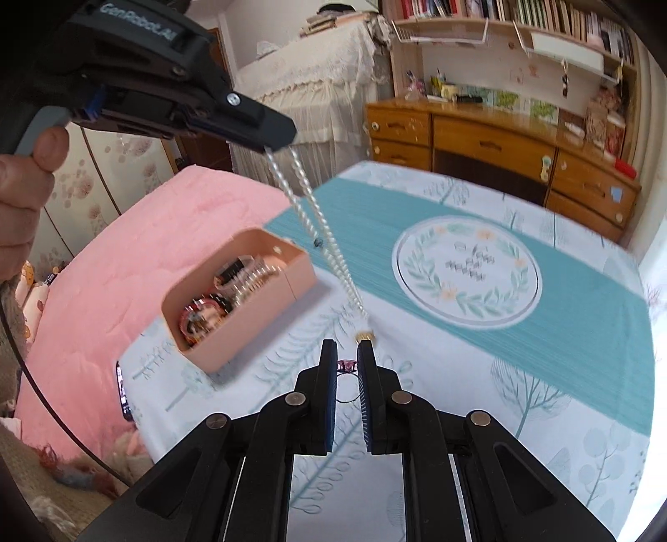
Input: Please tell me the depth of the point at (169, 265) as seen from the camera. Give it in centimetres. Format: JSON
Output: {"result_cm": 66.3}
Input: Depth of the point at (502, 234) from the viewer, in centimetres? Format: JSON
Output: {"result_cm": 33.6}
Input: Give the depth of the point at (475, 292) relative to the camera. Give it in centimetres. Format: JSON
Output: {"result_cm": 27.2}
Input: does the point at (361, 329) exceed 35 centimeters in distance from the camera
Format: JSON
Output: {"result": false}
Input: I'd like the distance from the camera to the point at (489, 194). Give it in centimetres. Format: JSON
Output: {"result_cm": 42.1}
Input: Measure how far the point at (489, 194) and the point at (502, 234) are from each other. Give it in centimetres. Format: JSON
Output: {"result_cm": 13.5}
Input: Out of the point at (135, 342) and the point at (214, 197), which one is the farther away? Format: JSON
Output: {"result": "point at (214, 197)"}
